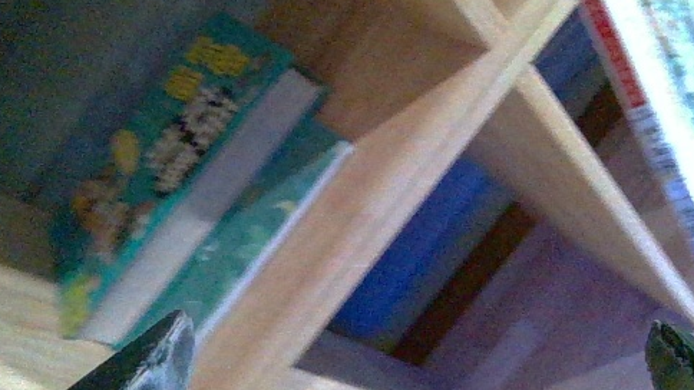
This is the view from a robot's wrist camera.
L/R of the thin paperback seen at column 690, row 109 w.r.t. gripper:
right
fingers to the thin paperback seen at column 690, row 109 forward along the tool axis (cm):
12.3
